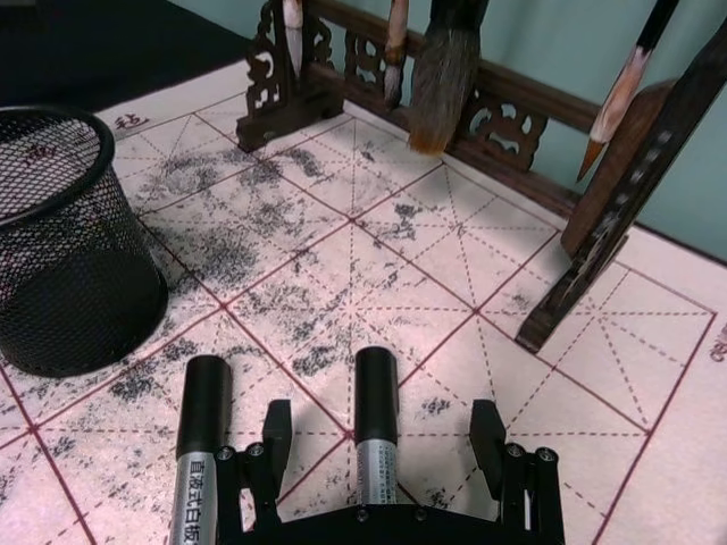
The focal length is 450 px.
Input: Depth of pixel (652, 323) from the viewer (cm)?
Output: 25 cm, roughly.
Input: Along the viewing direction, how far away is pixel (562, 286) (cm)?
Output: It's 22 cm away.
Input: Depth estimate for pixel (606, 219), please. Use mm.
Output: It's about 202 mm away.
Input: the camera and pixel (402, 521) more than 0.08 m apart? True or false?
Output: True
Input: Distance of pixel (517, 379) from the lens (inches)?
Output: It's about 9 in away.
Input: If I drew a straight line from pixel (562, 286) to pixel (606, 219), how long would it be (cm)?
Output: Estimated: 4 cm.
